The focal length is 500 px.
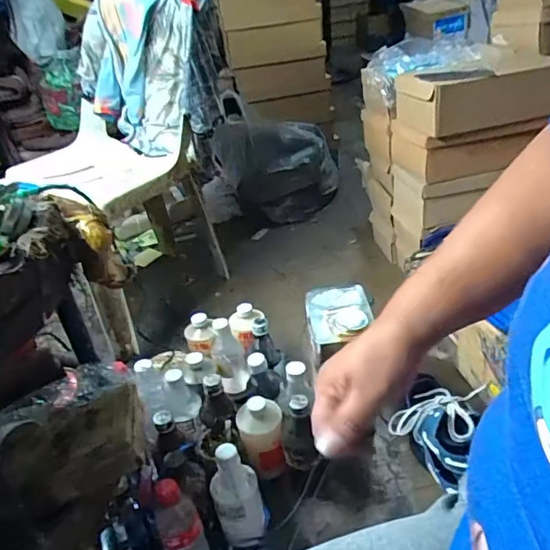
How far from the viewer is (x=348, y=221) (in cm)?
163.9

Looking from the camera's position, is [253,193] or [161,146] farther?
[253,193]

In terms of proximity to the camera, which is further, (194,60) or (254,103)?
(254,103)

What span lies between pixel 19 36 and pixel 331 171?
1082 mm

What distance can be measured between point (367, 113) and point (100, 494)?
42.41 inches

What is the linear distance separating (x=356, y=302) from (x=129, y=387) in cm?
42.3

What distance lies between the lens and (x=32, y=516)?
0.492 meters

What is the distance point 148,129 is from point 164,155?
9.4 cm

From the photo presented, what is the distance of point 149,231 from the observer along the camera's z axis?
1.632 m

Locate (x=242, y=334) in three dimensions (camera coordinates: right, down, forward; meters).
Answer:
(-0.068, 0.123, 1.020)

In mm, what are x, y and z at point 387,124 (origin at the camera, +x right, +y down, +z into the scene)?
(266, -356, 1172)

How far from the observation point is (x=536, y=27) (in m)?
1.119

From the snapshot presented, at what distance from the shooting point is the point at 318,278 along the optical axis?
1412mm

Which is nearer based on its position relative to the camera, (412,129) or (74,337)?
(74,337)

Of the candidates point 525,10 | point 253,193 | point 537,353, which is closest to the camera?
point 537,353

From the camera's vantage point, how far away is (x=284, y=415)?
83.2cm

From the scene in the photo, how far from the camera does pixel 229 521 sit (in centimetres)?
72.0

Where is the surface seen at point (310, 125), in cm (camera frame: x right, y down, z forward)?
(11.8, -50.4, 167.0)

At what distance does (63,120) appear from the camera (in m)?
1.712

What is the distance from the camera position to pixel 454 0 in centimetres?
215.4

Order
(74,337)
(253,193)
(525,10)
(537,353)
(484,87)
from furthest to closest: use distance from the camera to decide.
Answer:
(253,193), (525,10), (484,87), (74,337), (537,353)

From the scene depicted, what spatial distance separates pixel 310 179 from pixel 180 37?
0.691 meters

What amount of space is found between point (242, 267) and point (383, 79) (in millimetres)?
632
